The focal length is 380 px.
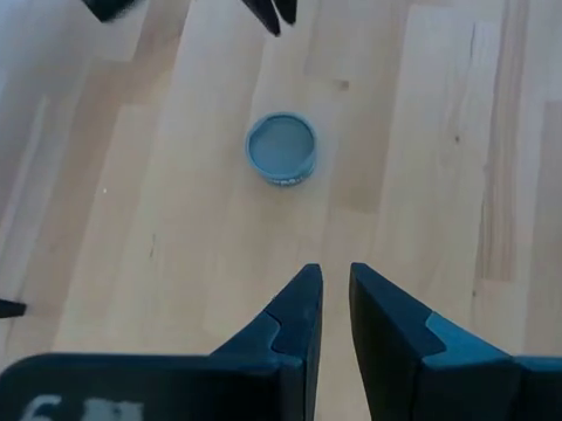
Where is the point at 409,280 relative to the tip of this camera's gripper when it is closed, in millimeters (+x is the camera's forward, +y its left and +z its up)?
(229, -102, -43)

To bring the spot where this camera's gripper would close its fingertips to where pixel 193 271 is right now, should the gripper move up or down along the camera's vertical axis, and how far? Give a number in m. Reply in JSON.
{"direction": "down", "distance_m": 0.039}

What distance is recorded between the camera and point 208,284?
361 mm

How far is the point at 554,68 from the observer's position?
359 mm

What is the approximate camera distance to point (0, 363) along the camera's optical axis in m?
0.373

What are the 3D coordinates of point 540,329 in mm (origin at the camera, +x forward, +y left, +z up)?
(316, -226, -103)

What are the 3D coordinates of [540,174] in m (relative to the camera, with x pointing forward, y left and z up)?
(0.341, -0.242, 0.033)

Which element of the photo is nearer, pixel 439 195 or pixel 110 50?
pixel 439 195

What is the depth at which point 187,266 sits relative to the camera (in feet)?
1.206

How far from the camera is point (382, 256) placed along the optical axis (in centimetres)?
34.5

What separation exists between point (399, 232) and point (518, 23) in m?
0.248

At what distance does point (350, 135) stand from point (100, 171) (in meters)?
0.259

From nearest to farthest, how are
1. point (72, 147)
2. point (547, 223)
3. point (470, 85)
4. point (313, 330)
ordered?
point (313, 330) → point (547, 223) → point (470, 85) → point (72, 147)

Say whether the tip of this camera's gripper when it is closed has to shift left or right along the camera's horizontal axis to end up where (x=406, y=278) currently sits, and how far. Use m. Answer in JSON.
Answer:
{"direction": "right", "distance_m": 0.100}

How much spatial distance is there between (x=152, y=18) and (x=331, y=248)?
0.323 metres

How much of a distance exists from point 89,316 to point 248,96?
0.881 ft

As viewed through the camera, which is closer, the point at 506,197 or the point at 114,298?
the point at 506,197

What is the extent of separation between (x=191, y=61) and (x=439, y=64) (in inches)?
10.17

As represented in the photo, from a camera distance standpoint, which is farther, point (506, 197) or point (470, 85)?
point (470, 85)

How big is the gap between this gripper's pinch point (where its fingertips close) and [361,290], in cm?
2.2

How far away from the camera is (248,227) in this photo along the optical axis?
1.205ft

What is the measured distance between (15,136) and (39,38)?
0.389ft

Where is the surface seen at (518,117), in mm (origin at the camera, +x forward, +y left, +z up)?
(354, -229, 90)

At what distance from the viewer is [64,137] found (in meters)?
0.412

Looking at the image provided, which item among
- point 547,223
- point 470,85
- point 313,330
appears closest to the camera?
point 313,330

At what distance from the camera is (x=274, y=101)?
0.389 metres

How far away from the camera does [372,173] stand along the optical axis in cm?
36.1
